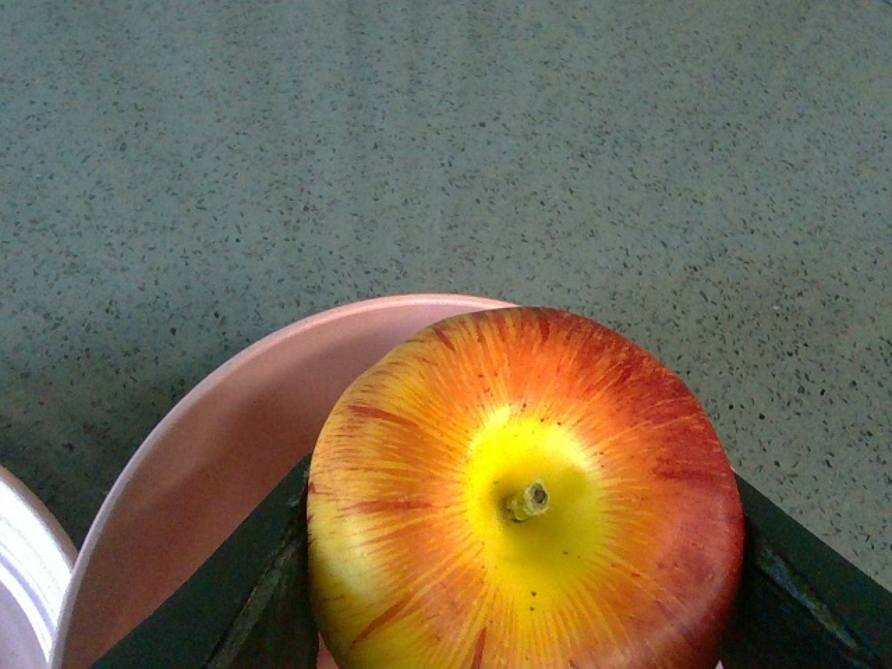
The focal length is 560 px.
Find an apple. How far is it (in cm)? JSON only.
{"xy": [524, 501], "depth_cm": 7.4}
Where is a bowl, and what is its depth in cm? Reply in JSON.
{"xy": [245, 411], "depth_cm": 11.8}
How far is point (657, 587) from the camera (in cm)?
6.8
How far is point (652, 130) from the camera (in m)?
0.258
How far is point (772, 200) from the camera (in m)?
0.242
